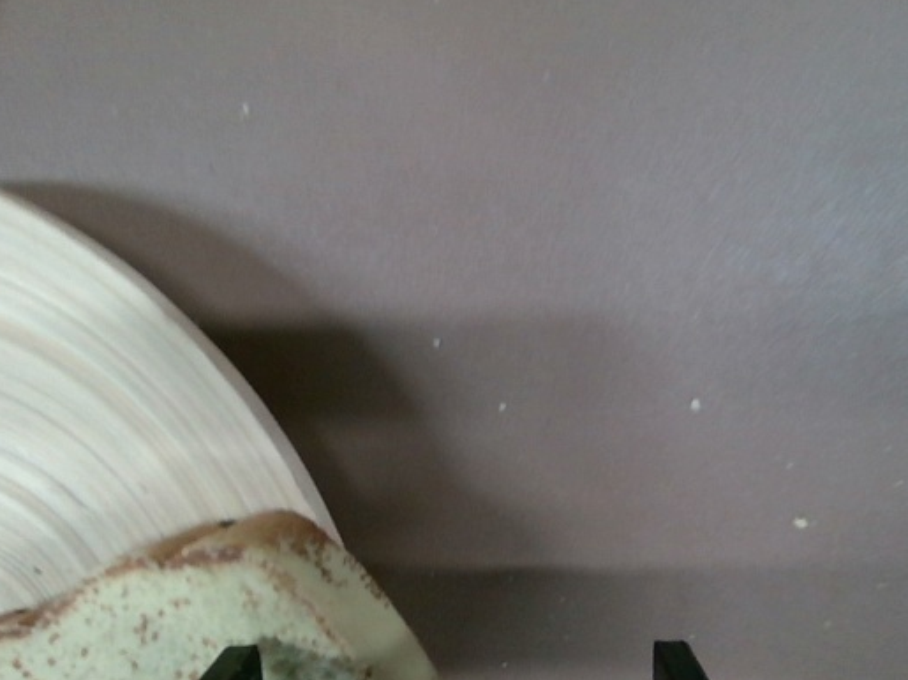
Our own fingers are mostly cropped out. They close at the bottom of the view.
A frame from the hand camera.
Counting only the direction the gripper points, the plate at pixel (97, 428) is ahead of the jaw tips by 3.2 cm.
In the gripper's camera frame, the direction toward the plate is up.
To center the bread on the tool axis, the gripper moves 9.2 cm left and 0.4 cm down.
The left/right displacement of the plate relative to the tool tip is 10.2 cm left.
